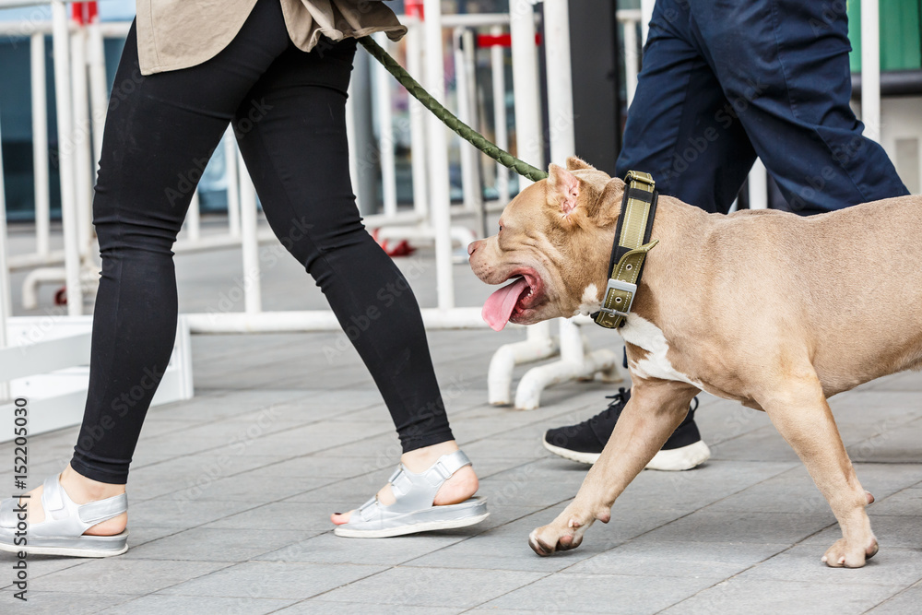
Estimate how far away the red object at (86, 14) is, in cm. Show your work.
Edges: (71, 13), (98, 13)
Actual span ≈ 16.9 cm
Apparent span = 98 − 71 = 27 px
Focal length ≈ 1210 px
Depth = focal length × actual span / apparent span = 1210 × 16.9 / 27 = 757.4 cm
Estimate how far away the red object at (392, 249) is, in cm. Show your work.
Edges: (372, 233), (415, 250)
Actual span ≈ 36.2 cm
Apparent span = √((415 − 372)² + (250 − 233)²) = 46 px
Depth = focal length × actual span / apparent span = 1210 × 36.2 / 46 = 952.2 cm
